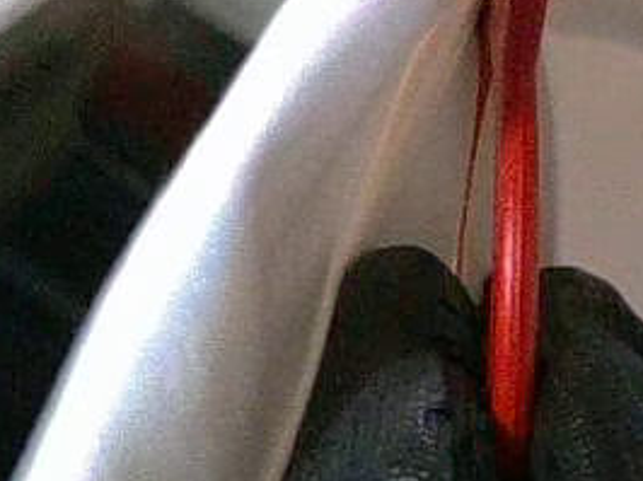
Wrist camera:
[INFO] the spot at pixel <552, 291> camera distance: 8.1 cm.
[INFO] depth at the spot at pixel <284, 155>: 8.1 cm.
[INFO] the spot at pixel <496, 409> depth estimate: 7.1 cm.
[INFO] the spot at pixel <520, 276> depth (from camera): 7.6 cm.
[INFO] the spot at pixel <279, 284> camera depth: 8.1 cm.
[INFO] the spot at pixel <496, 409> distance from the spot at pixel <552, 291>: 1.5 cm.
